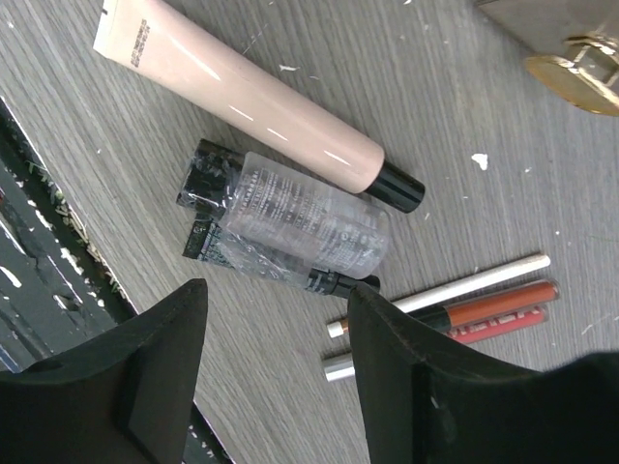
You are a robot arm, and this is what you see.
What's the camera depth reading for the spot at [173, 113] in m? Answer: 0.178 metres or so.
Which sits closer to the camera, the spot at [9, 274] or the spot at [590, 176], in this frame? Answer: The spot at [9, 274] is the nearer one.
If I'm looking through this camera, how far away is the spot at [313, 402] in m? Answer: Around 0.254 metres.
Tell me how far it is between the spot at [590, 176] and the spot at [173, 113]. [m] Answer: I'd say 0.213 metres.
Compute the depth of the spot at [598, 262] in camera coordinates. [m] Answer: I'd estimate 0.252 metres.
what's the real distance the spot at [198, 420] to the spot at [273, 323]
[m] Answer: 0.080 metres or so.
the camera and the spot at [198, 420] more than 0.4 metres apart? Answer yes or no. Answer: No
